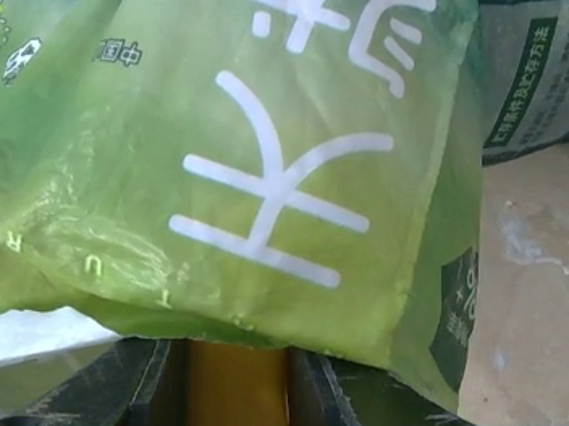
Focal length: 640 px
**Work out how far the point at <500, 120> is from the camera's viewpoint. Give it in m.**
The range from the camera to the point at <500, 120> is 0.174m.

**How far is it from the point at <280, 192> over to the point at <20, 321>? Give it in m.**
The direct distance between the point at <280, 192> and the point at <20, 321> works out to 0.048m.

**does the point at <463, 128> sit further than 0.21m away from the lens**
nope

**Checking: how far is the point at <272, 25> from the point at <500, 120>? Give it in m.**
The estimated distance from the point at <500, 120> to the point at <272, 25> is 0.084m.

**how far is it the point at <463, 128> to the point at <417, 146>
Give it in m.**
The distance from the point at <463, 128> to the point at <417, 146> is 0.017m.

